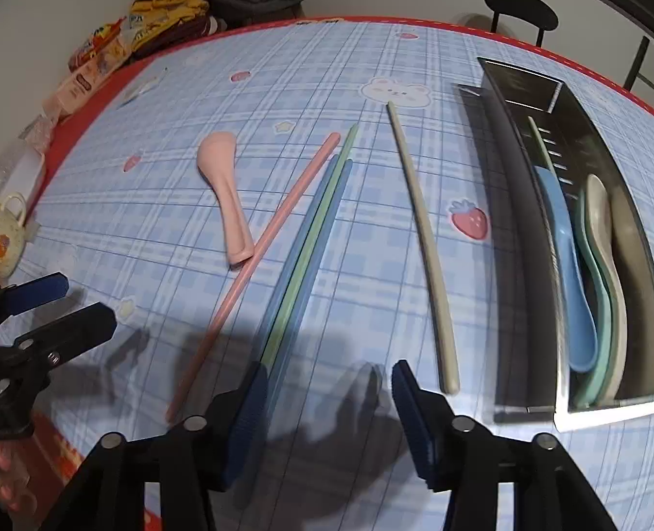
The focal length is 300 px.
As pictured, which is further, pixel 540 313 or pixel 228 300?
pixel 228 300

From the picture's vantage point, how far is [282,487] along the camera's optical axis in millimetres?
121

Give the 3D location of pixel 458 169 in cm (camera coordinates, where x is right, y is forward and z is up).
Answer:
(9.3, 19.1, 7.0)

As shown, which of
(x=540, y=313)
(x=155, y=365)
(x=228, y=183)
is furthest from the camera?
(x=228, y=183)

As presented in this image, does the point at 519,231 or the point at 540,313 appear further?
the point at 519,231

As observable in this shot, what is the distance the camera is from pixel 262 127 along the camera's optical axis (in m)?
0.241

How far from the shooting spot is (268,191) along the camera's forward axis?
0.204 metres

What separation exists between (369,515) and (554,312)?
0.432 ft

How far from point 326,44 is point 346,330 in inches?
14.26

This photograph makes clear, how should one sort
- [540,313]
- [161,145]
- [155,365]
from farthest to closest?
[161,145], [155,365], [540,313]

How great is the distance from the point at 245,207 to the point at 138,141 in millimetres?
215

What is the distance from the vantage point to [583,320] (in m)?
0.119

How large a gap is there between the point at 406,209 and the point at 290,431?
14.5 cm

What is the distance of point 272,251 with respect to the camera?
182 mm

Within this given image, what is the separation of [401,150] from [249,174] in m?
0.113

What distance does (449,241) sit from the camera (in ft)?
0.550

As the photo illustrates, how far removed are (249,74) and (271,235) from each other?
0.253 meters

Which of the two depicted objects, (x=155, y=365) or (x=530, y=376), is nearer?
(x=530, y=376)

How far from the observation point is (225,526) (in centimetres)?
11.1

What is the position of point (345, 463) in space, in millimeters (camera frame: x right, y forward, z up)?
(9, 123, -97)

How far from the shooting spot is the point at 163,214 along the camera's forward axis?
21.4 cm

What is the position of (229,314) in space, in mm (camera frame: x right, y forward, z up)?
(-58, 167, -28)

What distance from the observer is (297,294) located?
16.6cm
